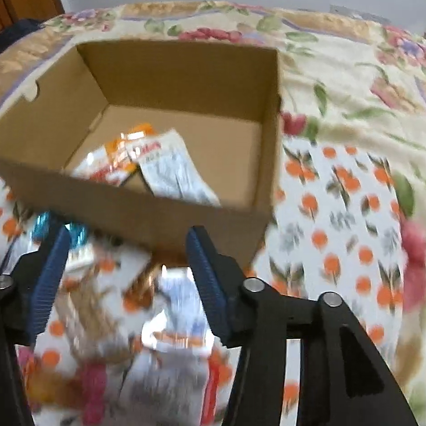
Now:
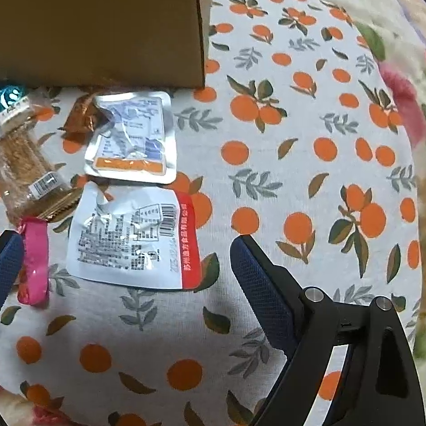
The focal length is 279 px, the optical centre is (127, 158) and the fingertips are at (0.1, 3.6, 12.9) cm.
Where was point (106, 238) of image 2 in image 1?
[154, 393]
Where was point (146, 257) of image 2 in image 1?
[179, 407]
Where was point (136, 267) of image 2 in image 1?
[171, 411]
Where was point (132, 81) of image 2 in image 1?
[189, 255]
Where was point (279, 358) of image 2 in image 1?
out of view
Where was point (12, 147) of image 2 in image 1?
[80, 301]
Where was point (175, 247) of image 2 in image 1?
[200, 400]
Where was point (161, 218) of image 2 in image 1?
[195, 384]
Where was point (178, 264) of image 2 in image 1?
[200, 410]
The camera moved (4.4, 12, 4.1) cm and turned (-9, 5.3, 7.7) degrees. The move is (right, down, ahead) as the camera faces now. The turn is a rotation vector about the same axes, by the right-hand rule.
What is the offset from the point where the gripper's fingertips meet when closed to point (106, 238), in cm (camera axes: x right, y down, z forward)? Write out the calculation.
Match in image 1: (154, 393)
Lens distortion: too large to triangulate
Estimated depth ≈ 16.7 cm
Right of the camera = (x − centre x) × depth / focal length = (106 − 127) × 16.7 / 279 = -1.3 cm
Down from the camera = (y − centre y) × depth / focal length = (238 − 158) × 16.7 / 279 = 4.8 cm
Offset = (right, down, depth) − fingertips = (-1.3, 4.8, 16.7) − (0.1, 3.6, 12.9) = (-1.4, 1.2, 3.8) cm
Between the fingers? no
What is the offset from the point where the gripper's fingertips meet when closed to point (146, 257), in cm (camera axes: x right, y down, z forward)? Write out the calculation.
Match in image 1: (179, 407)
Lens distortion: too large to triangulate
Estimated depth ≈ 15.7 cm
Right of the camera ≈ 1.1 cm
Down from the camera ≈ 5.8 cm
Offset = (right, down, depth) − fingertips = (1.1, 5.8, 15.7) − (0.1, 3.6, 12.9) = (1.0, 2.2, 2.8) cm
Between the fingers? no
